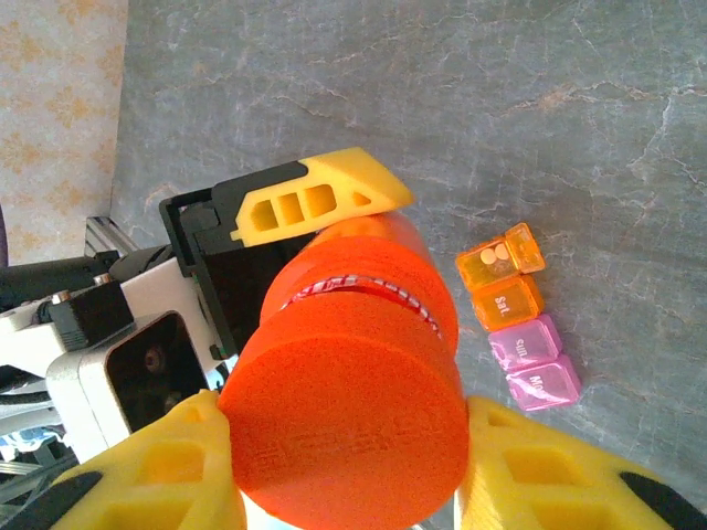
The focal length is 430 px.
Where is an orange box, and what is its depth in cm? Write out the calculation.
Position in the image: (509, 303)
Edges: (476, 313), (539, 292)
Size in the image = √((539 − 476)² + (313 − 292)²) = 66 px
Real size ≈ 4.3 cm
Distance = focal length × real size ÷ size in the image = 430 × 4.3 ÷ 66 = 28.0 cm
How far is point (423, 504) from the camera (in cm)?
8.0
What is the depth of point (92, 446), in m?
0.129
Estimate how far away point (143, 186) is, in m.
0.593
